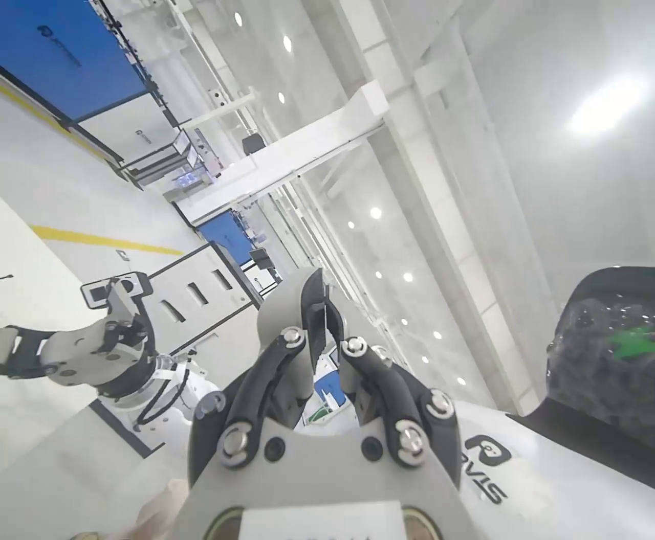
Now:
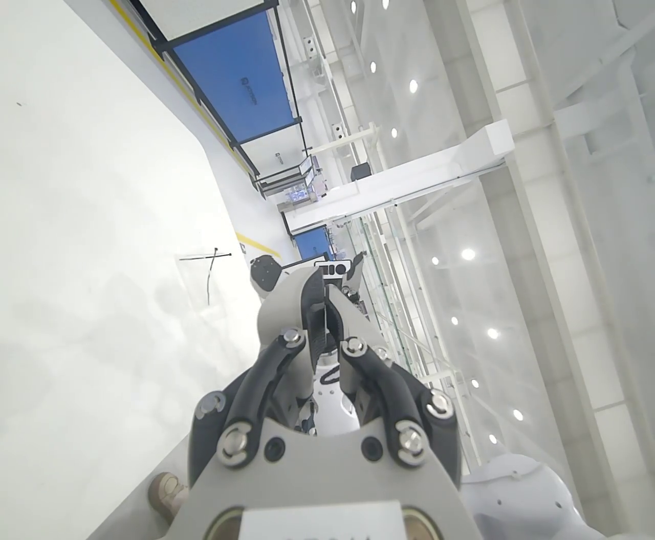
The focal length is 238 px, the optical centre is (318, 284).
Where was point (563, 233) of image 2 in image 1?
[439, 179]
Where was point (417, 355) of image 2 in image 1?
[355, 315]
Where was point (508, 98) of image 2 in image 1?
[374, 58]
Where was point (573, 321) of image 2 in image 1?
[459, 252]
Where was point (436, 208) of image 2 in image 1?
[338, 173]
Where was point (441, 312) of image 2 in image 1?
[367, 270]
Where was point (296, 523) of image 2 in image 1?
on the gripper
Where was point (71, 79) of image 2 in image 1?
out of view
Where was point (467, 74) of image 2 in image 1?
[336, 34]
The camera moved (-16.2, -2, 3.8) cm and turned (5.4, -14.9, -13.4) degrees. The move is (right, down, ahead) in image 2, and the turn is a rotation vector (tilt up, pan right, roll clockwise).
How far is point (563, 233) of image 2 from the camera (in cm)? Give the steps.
Same point in image 1: (439, 179)
Lens distortion: too large to triangulate
Depth: about 190.7 cm
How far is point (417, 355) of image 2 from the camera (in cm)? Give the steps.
Same point in image 1: (355, 315)
Lens distortion: small
Without the rotation = (355, 315) rotated by (-5.4, 14.9, 13.4) degrees = (411, 358)
Parallax in x = 411 - 417 = -6 px, too small to triangulate
Depth: about 481.0 cm
